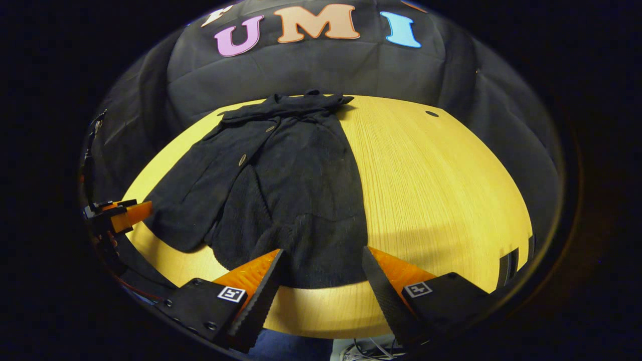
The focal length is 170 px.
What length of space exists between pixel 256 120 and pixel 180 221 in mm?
320

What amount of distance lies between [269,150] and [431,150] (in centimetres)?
32.6

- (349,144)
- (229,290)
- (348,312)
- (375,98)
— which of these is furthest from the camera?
(375,98)

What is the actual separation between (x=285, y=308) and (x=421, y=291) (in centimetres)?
12.0

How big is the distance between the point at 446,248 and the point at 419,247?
42 mm

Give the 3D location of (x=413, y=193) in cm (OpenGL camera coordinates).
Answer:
(13.4, 0.5, -20.1)

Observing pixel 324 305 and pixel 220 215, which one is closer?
pixel 324 305

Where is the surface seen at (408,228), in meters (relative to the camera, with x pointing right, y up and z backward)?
(0.106, -0.042, -0.166)

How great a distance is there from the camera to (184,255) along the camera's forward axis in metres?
0.15

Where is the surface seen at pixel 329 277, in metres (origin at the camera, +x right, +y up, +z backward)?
(0.012, -0.087, -0.138)

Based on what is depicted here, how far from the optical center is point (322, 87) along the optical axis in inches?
23.25

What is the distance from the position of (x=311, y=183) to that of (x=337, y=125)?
0.21 m

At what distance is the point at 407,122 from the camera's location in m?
0.38

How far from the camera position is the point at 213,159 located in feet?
0.88

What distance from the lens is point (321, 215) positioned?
0.18m

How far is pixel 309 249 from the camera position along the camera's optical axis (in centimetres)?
15.5

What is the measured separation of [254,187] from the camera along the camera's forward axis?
0.681 feet

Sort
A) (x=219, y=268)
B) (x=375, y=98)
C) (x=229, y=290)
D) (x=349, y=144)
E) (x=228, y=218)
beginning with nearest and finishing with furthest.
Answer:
1. (x=229, y=290)
2. (x=219, y=268)
3. (x=228, y=218)
4. (x=349, y=144)
5. (x=375, y=98)

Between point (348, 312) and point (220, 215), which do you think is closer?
point (348, 312)

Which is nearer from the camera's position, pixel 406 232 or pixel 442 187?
pixel 406 232

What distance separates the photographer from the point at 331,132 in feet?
0.99

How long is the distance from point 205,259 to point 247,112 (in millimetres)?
397

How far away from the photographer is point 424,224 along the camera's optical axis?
167 millimetres
